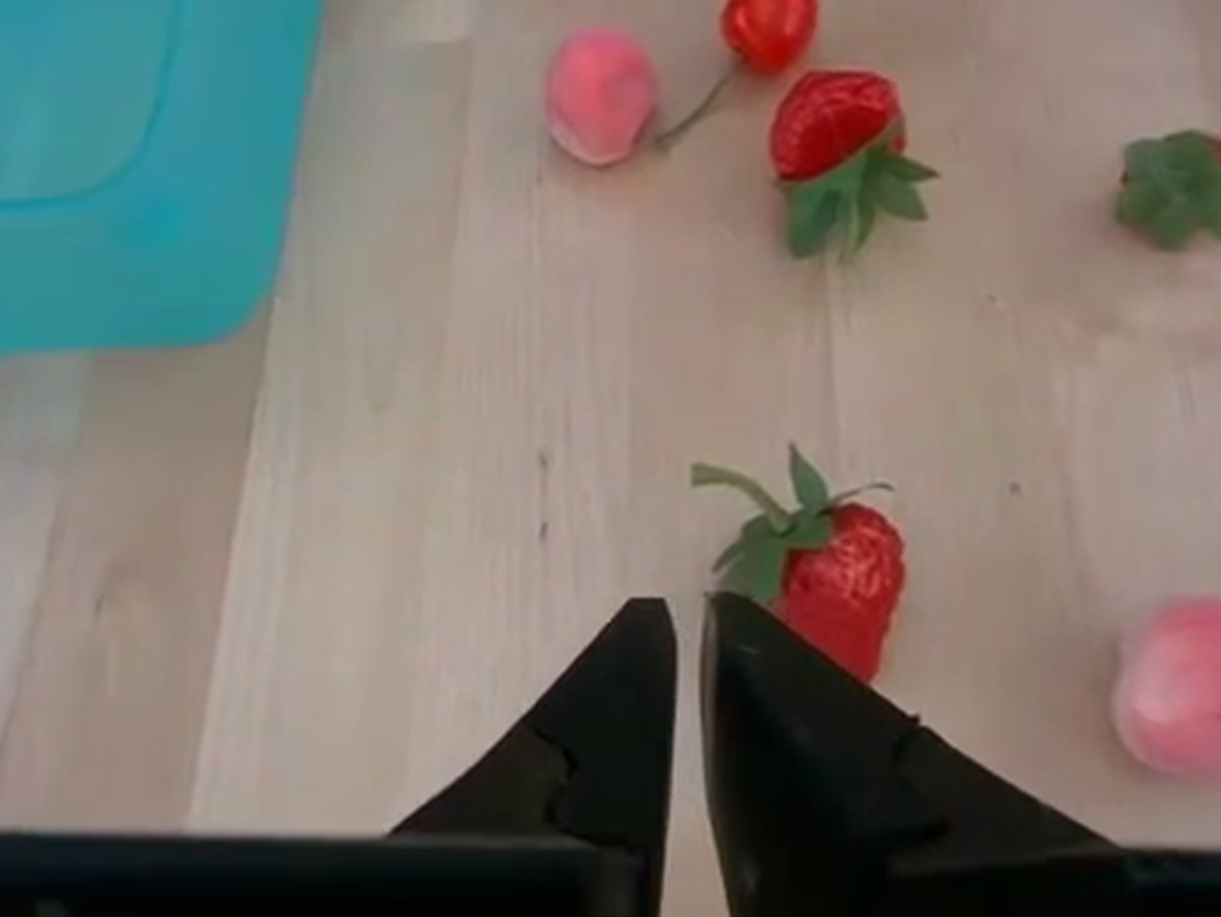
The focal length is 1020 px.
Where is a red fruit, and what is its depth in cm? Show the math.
Position in the image: (846, 173)
Edge pixels: (833, 74), (868, 237)
Size in the image = sqrt((868 - 833)**2 + (237 - 74)**2) = 167 px
Actual size ~ 3.7 cm
Depth = focal length * actual size / size in the image = 1020 * 3.7 / 167 = 22.6 cm
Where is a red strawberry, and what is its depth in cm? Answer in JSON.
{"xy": [812, 558], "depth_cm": 18.5}
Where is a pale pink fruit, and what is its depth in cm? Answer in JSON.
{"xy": [1206, 693], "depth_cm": 16.9}
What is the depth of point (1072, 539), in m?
0.205
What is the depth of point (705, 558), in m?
0.214
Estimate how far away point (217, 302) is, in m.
0.247
